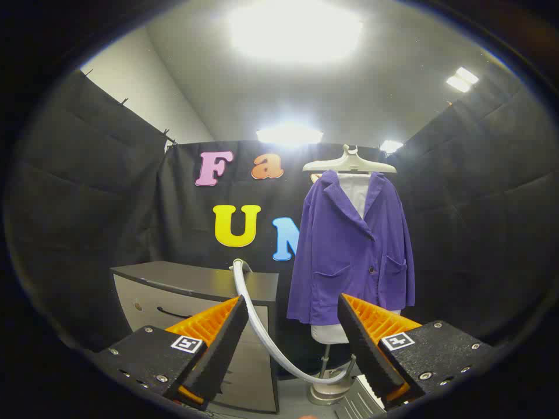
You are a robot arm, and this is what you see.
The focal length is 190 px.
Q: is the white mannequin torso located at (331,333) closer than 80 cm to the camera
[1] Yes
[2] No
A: [1]
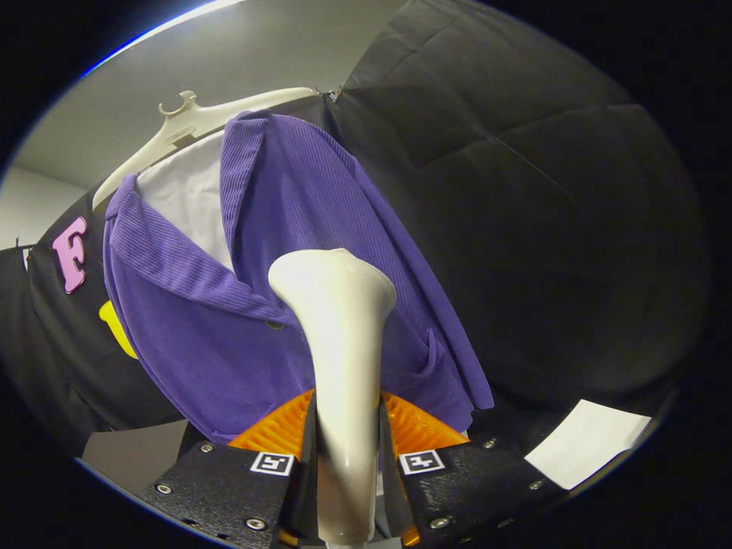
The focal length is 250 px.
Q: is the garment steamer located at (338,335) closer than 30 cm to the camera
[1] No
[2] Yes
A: [2]
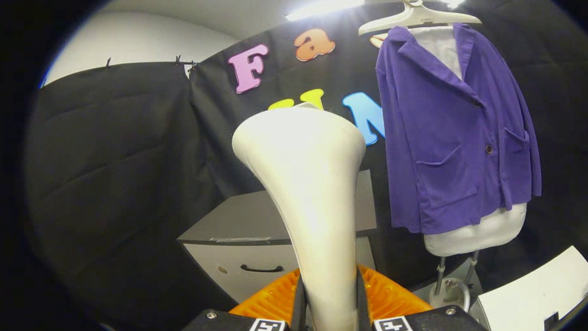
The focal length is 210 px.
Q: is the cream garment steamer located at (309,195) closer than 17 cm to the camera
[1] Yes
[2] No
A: [1]
